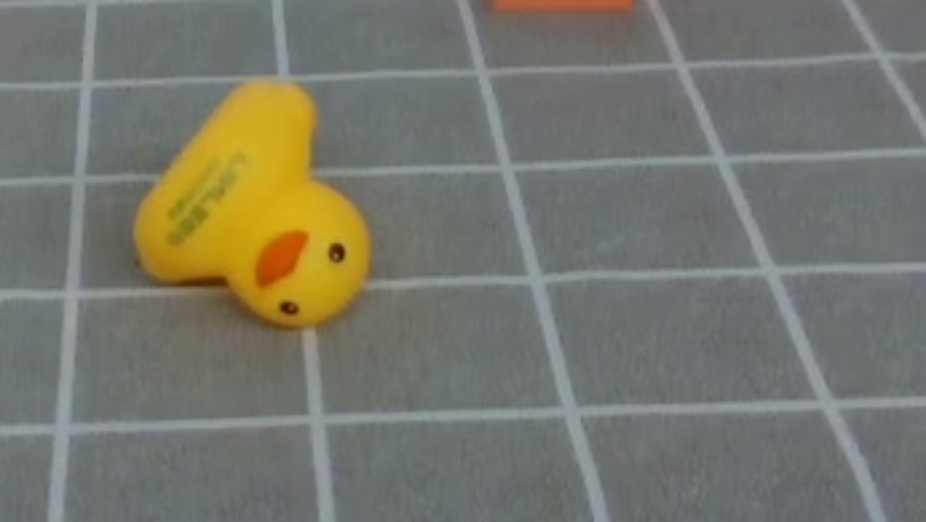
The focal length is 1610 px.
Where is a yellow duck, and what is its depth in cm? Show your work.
Location: (252, 204)
Edges: (186, 148), (360, 294)
Apparent span = sqrt((360 - 186)^2 + (294 - 148)^2) = 227 px
Actual span: about 4.6 cm
Distance from the camera = focal length * actual span / apparent span = 1610 * 4.6 / 227 = 32.6 cm
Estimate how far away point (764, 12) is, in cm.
42.4
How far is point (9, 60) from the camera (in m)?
0.413
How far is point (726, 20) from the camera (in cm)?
42.1
